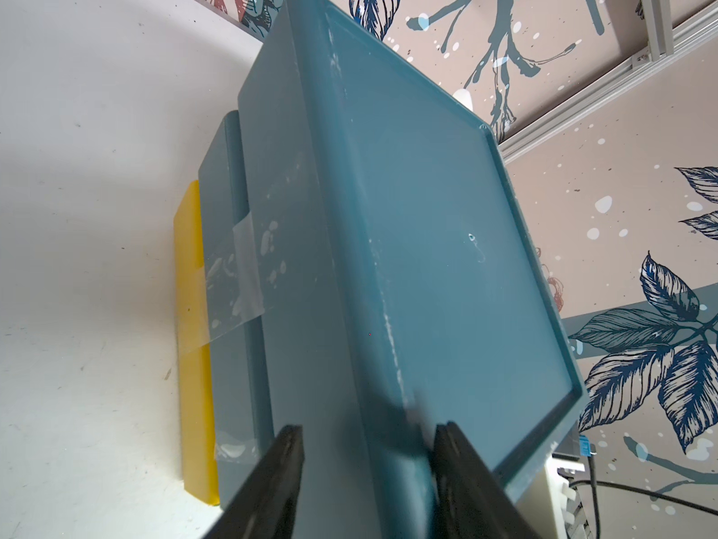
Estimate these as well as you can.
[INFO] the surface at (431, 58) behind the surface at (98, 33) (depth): 27.6 cm
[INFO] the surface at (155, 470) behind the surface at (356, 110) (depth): 9.0 cm
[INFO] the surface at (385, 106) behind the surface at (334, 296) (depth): 5.5 cm
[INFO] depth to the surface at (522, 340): 16.4 cm
